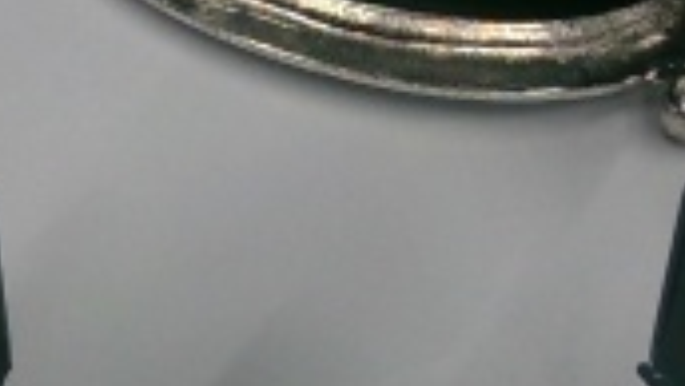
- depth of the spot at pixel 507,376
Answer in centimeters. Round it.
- It's 13cm away.
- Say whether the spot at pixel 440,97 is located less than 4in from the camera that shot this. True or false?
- False
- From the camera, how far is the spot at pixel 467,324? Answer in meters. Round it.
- Roughly 0.13m from the viewpoint.
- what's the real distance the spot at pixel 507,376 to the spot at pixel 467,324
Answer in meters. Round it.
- Around 0.01m, point to point.
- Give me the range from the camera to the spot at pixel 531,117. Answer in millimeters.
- Looks like 161mm.
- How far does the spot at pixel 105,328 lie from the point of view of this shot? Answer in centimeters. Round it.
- 13cm from the camera.
